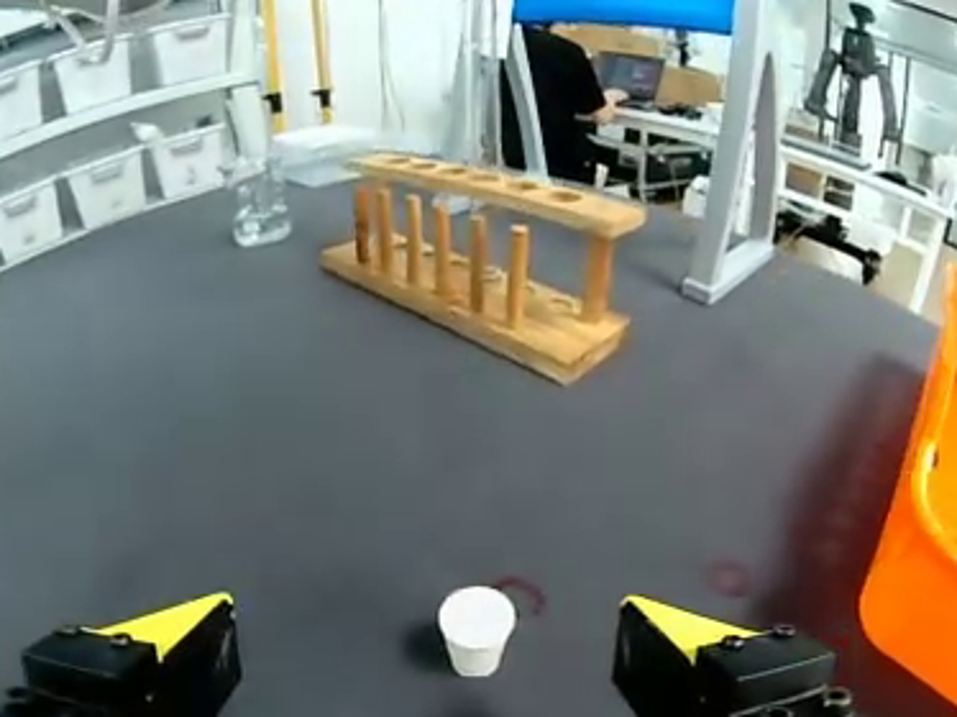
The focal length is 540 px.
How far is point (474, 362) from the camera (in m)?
0.30
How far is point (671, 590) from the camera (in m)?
0.18
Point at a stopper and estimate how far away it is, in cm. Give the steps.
Position in the image: (477, 631)
Endpoints: (438, 632), (513, 632)
Apparent size = 513 − 438 = 75 px
True size ≈ 2.1 cm
Distance = focal length × true size / apparent size = 540 × 2.1 / 75 = 15.1 cm
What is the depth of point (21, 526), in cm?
21.1
